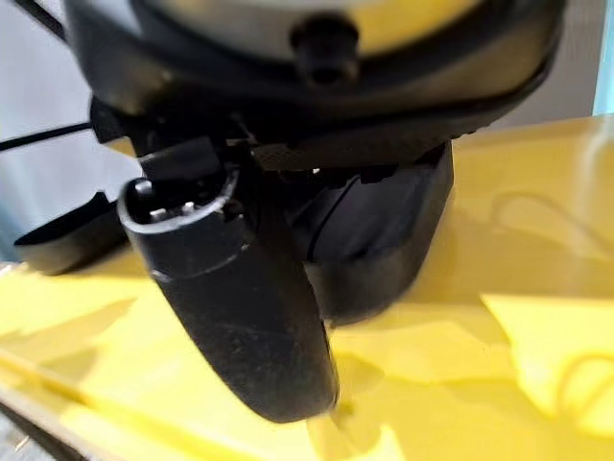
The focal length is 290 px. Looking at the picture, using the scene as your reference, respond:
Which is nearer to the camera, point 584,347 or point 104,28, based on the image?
point 104,28

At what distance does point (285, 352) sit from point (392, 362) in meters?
0.09

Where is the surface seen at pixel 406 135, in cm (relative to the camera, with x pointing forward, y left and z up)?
(6.4, -2.2, 2.3)

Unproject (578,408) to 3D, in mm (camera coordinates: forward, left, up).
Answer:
(104, -99, -62)

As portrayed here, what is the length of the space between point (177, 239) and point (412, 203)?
6.08 inches

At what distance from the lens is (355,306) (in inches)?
5.91

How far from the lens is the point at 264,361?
0.237 ft

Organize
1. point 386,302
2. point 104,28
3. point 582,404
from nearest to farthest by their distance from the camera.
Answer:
point 104,28 → point 582,404 → point 386,302

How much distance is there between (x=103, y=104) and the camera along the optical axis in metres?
0.06

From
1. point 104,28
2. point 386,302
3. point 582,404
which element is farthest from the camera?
point 386,302

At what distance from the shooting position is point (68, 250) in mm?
353

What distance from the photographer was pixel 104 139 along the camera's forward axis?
0.205 feet

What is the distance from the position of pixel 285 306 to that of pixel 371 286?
0.280ft

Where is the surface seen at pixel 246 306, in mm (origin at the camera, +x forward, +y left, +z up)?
(66, 14, -16)

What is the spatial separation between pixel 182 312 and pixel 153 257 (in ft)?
0.05

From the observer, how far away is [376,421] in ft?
0.39

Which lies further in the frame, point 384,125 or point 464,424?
point 464,424

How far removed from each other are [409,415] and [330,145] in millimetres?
112

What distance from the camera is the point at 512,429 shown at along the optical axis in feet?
0.34

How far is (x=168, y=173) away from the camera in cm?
6.1

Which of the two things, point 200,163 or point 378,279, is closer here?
point 200,163

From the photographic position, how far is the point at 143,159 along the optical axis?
0.198 ft

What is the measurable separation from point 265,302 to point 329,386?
3.8 centimetres
